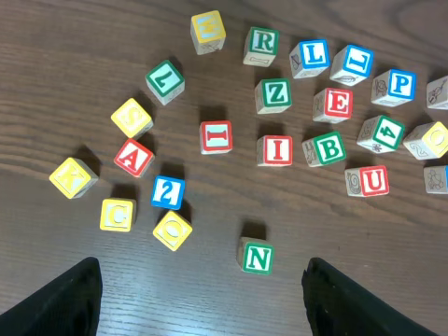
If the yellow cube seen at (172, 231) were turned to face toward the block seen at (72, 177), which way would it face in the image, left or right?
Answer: Left.
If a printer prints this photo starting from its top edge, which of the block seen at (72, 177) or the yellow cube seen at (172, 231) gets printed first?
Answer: The block.
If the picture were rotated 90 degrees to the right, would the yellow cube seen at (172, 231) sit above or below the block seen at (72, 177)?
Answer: Below.
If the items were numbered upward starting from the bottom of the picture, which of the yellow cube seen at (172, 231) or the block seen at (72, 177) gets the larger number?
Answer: The block.
